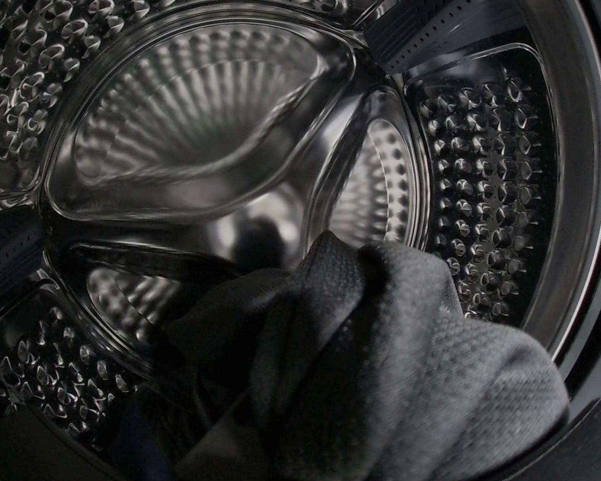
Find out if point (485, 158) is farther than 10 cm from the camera Yes.
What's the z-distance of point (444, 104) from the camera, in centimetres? Looking through the camera, point (444, 104) is about 19.8 cm away.
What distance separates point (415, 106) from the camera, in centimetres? Measured from the camera, point (415, 106) is 23.6 cm away.
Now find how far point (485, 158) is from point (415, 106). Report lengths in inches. The real-world distance between point (415, 106) and point (485, 158) is approximately 4.7 in.
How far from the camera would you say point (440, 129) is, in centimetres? The estimated depth of point (440, 129) from the camera is 22.3 cm.
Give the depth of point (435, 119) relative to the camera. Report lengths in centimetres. The camera is separated from point (435, 119) by 22.2 cm.
